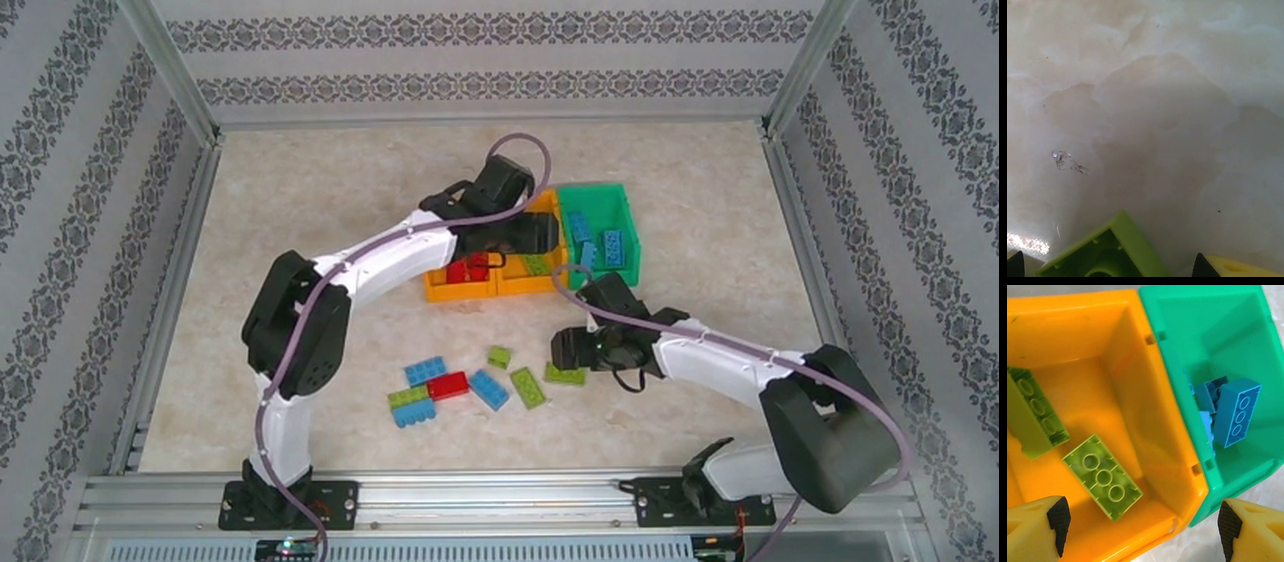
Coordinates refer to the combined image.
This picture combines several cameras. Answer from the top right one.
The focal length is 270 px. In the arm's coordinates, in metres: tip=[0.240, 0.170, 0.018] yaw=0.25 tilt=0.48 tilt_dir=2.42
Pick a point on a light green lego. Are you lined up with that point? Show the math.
Light green lego: at (1113, 273)
Where the gripper would land: (1107, 267)
Error right in the image ≈ 0.005 m
Error up in the image ≈ 0.003 m
Image right, in the arm's axes = (cos(yaw), sin(yaw)) = (cos(0.25), sin(0.25)) = (0.969, 0.247)
Image up, in the arm's axes = (-sin(yaw), cos(yaw)) = (-0.247, 0.969)
Move = error right * image right + error up * image up = 0.005 * (0.969, 0.247) + 0.003 * (-0.247, 0.969) = (0.004, 0.004) m
Target = tip + move = (0.240, 0.170) + (0.004, 0.004) = (0.244, 0.174) m
Length of the move = sqrt(0.004^2 + 0.004^2) = 0.006 m
Lined up (within 0.02 m)? 0.006 < 0.02, so yes
